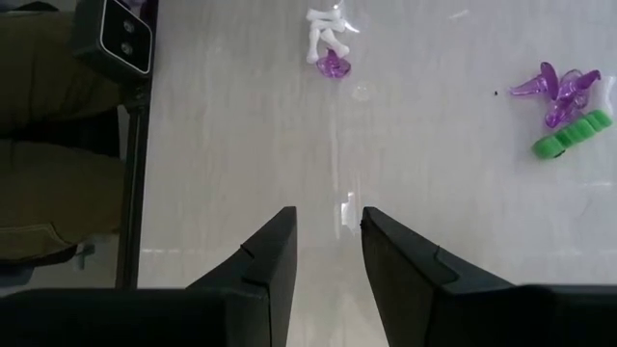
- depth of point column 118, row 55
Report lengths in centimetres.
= 21.6
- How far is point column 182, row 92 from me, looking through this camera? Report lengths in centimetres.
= 24.2
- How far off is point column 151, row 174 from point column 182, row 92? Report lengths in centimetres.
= 6.8
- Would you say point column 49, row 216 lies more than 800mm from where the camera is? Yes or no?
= no
